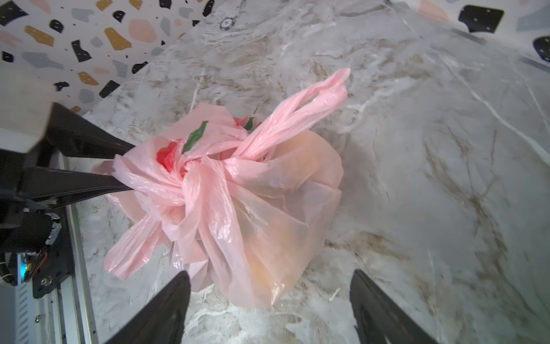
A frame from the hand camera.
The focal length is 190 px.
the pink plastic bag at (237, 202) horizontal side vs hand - left
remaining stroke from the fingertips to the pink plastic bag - 67 millimeters
